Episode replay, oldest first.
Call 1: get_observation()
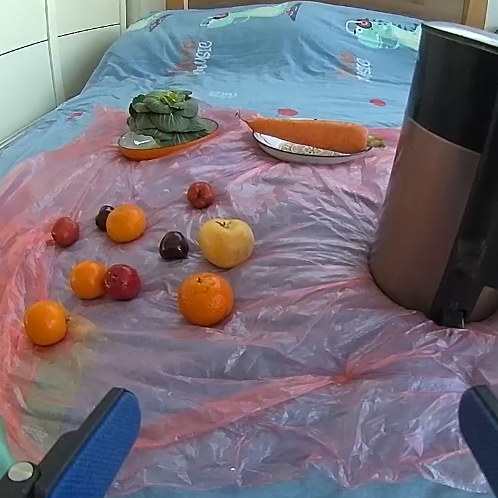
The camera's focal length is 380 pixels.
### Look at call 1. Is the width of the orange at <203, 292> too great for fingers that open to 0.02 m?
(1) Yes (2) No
1

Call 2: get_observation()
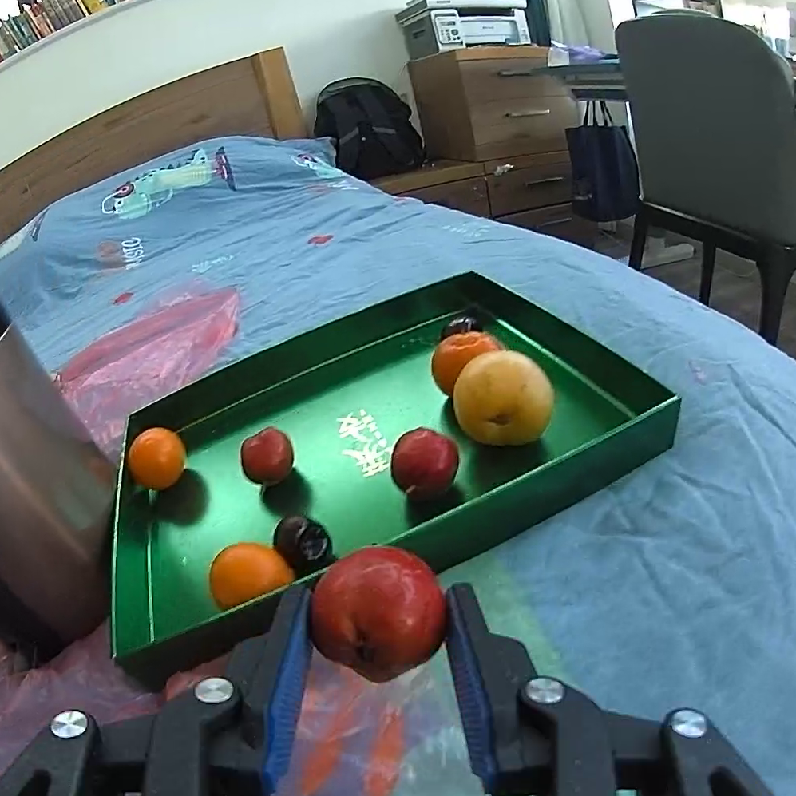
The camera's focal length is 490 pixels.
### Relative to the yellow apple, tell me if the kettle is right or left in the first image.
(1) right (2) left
1

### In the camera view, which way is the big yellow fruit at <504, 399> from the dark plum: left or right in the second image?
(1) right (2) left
1

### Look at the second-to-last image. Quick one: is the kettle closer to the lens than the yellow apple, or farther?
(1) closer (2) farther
1

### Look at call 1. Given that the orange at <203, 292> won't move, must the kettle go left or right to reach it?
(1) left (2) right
1

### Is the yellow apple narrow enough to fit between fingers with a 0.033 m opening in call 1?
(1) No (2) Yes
1

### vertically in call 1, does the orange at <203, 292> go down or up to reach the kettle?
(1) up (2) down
1

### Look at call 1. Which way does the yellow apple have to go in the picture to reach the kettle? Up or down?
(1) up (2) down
1

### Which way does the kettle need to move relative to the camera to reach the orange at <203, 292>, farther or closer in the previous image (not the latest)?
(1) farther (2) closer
1

